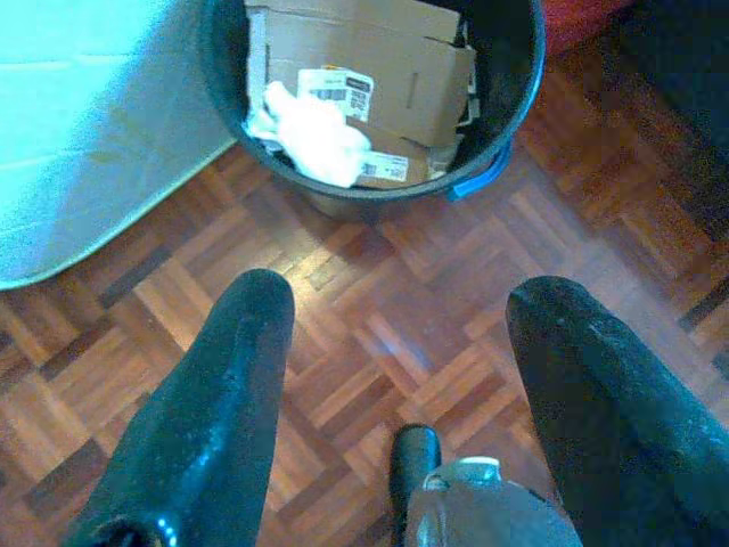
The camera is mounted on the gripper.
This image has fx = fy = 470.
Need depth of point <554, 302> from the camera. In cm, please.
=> 8.6 centimeters.
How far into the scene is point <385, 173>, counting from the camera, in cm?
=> 44.9 centimeters.
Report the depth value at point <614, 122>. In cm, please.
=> 65.5 centimeters.
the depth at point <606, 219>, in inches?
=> 25.4 inches.
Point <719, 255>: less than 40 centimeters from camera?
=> No.
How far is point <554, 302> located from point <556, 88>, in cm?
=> 67.9 centimeters.
